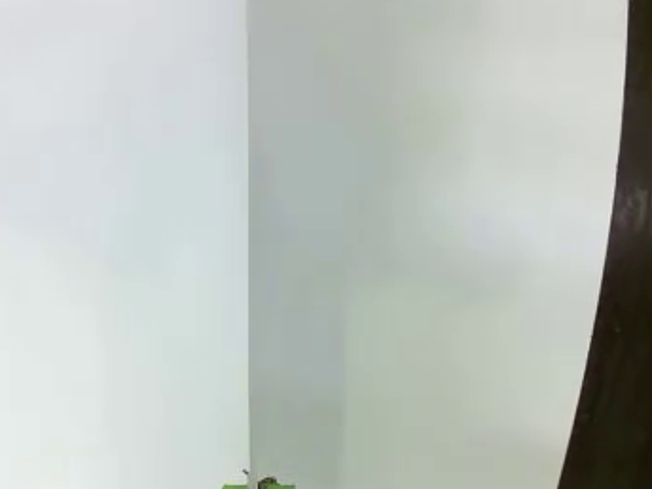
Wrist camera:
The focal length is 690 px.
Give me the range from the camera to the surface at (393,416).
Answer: Roughly 16.6cm.
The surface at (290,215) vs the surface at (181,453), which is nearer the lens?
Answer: The surface at (290,215).
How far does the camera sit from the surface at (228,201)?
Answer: Roughly 17.5cm.
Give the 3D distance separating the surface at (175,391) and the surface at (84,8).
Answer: Roughly 11.6cm.
